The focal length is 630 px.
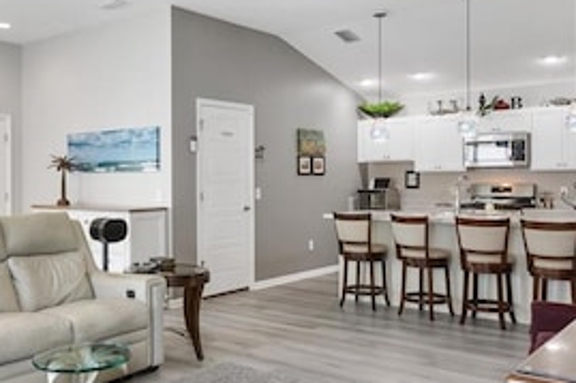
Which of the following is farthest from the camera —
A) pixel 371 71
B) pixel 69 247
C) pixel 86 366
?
pixel 371 71

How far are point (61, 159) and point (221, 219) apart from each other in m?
1.90

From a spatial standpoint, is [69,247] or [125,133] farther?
[125,133]

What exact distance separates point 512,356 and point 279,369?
5.48ft

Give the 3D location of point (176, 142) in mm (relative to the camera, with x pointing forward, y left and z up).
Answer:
(6334, 1156, 501)

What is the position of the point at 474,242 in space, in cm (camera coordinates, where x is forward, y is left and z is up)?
(567, -154, -44)

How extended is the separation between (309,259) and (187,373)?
441 cm

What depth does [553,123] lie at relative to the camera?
8.25 m

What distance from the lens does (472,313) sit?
5971 millimetres

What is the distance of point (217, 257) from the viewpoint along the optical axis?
22.5 ft

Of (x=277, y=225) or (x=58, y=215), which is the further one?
(x=277, y=225)

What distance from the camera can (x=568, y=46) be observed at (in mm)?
7607

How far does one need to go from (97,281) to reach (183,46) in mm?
3132

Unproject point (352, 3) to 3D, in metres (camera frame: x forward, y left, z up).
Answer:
(6.57, -0.61, 1.92)

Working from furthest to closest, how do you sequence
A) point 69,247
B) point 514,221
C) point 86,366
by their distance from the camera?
1. point 514,221
2. point 69,247
3. point 86,366

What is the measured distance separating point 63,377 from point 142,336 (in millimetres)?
597

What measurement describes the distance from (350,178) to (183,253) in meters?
3.57

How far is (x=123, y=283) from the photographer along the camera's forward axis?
4051mm

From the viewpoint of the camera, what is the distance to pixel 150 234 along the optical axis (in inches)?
244

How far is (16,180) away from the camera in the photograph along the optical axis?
7537 mm

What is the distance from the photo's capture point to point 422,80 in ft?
29.7

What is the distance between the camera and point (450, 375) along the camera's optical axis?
4.25 metres
